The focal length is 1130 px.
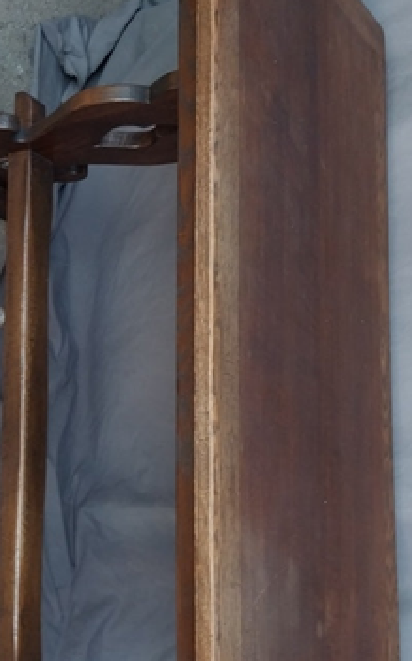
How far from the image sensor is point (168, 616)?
150cm

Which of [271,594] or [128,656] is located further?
[128,656]

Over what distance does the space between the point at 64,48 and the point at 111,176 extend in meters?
0.25

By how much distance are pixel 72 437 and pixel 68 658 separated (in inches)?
12.4

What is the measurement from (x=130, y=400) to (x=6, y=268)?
9.9 inches

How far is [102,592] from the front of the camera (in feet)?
5.07

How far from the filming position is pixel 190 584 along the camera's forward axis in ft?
3.31

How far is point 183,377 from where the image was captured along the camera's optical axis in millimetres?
1047

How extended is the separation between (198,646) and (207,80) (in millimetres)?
526

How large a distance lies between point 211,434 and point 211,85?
0.33m

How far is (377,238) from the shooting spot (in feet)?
4.83

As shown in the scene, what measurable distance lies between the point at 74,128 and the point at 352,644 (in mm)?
720

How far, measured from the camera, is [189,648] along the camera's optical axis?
1.01 metres

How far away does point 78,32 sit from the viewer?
71.9 inches

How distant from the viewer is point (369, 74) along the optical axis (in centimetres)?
152

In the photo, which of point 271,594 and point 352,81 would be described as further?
point 352,81

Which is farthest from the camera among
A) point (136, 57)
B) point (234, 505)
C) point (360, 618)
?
point (136, 57)

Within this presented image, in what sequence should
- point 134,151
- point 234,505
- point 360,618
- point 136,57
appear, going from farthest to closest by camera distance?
point 136,57 > point 134,151 > point 360,618 > point 234,505

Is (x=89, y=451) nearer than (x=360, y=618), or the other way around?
(x=360, y=618)

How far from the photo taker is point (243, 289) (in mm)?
1101

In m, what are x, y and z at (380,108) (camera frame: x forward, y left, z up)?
(1.55, -0.23, 0.29)

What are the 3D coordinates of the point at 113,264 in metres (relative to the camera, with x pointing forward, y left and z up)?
(1.67, 0.14, 0.10)

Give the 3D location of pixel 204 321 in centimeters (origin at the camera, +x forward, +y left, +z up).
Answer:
(104, 0, 1)
